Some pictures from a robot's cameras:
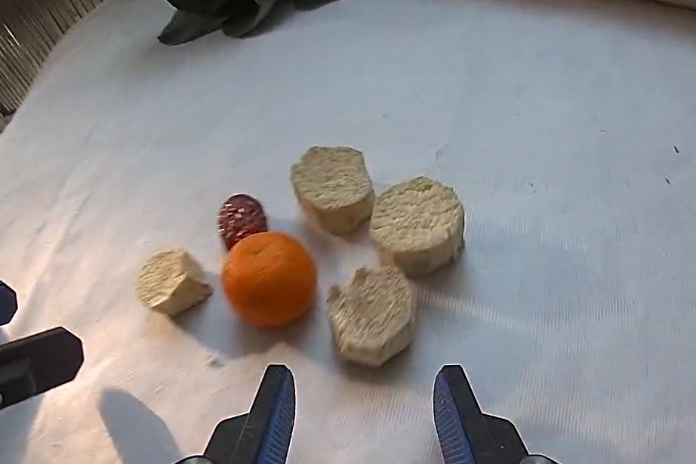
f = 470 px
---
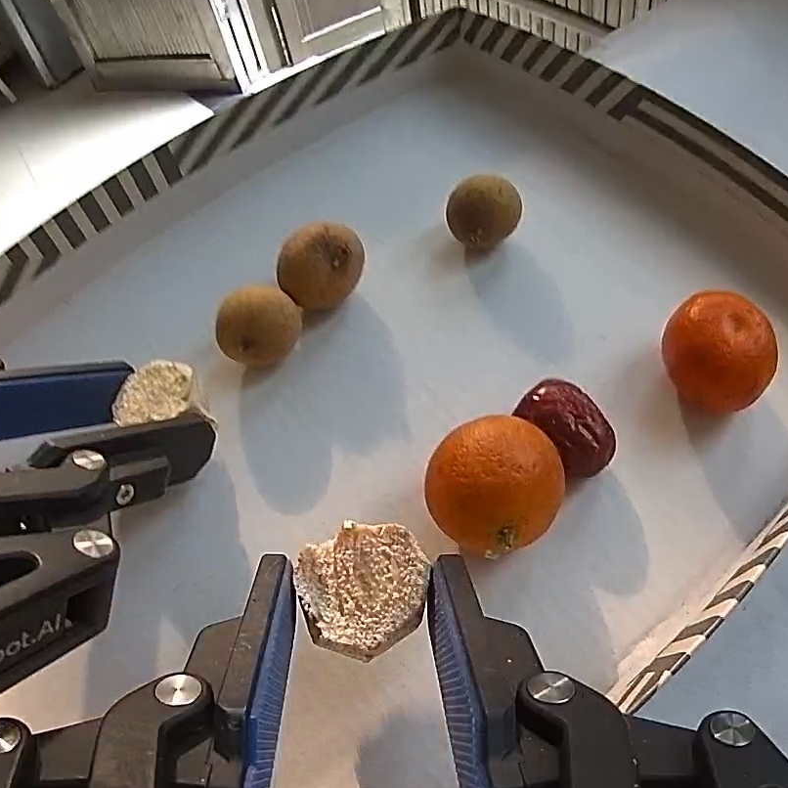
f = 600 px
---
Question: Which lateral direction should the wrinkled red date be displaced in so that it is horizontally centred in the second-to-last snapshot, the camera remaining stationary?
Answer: Right

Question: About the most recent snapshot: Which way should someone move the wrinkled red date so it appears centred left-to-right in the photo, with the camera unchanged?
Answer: Left

